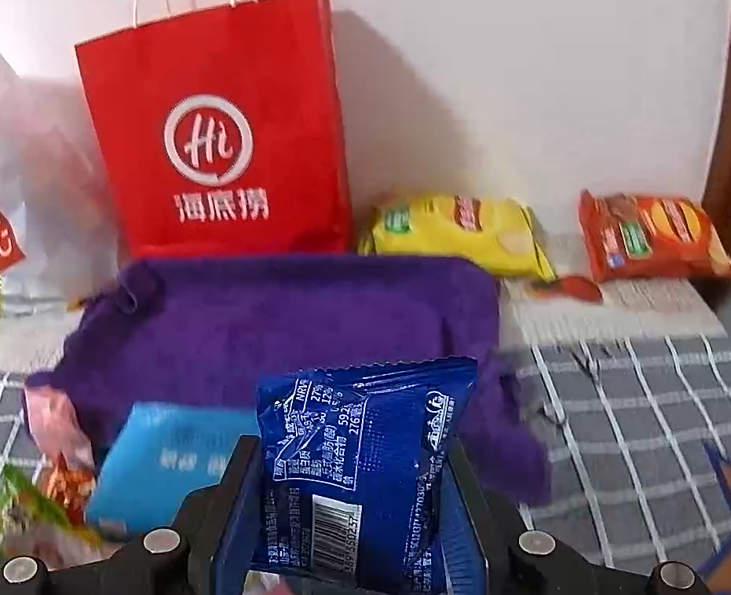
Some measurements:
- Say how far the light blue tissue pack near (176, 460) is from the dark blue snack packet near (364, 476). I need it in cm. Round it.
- About 17cm.
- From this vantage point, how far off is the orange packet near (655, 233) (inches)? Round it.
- About 18in.
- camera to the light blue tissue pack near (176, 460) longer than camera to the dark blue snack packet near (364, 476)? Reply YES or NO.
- YES.
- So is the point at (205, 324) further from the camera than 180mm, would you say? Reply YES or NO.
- YES.
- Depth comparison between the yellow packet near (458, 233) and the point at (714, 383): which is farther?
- The yellow packet near (458, 233).
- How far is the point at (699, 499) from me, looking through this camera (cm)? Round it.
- About 24cm.
